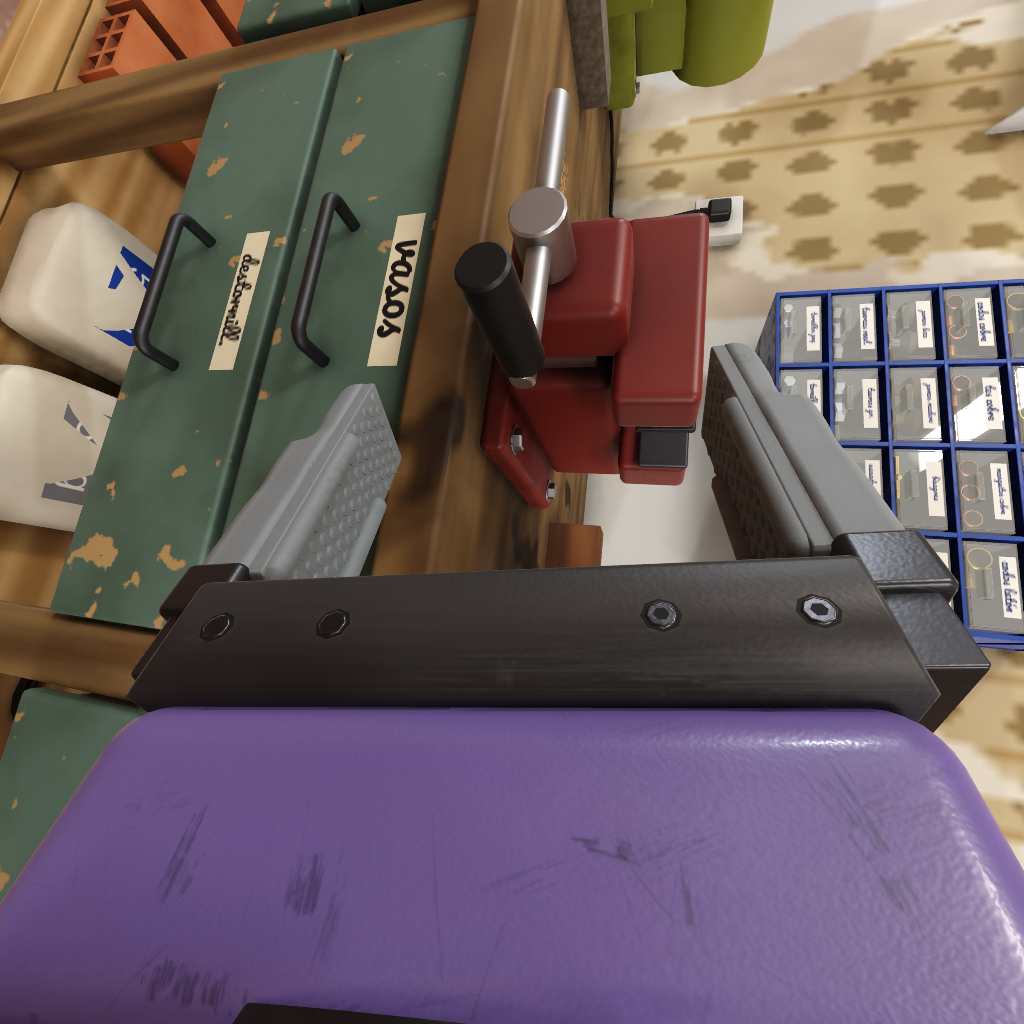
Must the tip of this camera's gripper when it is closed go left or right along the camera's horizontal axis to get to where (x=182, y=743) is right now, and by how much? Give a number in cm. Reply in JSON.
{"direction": "left", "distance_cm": 4.6}

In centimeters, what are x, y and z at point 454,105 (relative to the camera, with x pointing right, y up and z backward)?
(-4.7, 33.0, -40.5)

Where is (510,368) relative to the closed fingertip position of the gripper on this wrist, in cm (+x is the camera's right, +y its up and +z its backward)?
(-0.9, 2.9, -5.9)

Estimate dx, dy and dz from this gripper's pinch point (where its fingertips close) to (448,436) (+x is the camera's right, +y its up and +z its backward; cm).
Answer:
(-4.7, 1.4, -15.2)

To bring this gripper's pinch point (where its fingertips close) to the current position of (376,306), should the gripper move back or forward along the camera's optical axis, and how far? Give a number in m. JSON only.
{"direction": "forward", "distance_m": 0.224}

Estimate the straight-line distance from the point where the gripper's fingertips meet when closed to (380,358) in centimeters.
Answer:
24.7

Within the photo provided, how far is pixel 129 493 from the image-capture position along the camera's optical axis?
15.40 inches

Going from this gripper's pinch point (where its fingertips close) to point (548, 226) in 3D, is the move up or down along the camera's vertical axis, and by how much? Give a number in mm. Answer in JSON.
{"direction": "up", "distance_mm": 96}

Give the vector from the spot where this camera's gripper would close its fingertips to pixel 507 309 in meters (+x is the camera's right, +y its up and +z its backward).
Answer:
(-0.010, 0.039, -0.024)

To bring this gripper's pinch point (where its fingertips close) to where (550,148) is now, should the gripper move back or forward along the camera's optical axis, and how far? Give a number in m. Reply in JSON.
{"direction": "forward", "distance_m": 0.091}

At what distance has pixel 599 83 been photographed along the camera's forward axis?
23.17 inches

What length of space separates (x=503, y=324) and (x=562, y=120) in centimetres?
14.5

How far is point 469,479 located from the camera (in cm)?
33.2

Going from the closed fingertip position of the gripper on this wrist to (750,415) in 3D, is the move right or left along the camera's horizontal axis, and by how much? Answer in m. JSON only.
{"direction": "right", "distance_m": 0.043}

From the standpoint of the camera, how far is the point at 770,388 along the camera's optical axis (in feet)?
0.371

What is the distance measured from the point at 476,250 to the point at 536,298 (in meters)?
0.062

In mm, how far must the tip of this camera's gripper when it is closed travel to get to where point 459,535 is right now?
181

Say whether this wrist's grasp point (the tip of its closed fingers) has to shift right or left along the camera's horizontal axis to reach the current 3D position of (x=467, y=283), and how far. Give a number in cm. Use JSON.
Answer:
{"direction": "left", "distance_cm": 2.3}

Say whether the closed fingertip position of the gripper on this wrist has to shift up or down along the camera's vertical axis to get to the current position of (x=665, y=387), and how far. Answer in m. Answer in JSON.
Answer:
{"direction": "up", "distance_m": 0.034}

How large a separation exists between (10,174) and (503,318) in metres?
0.898
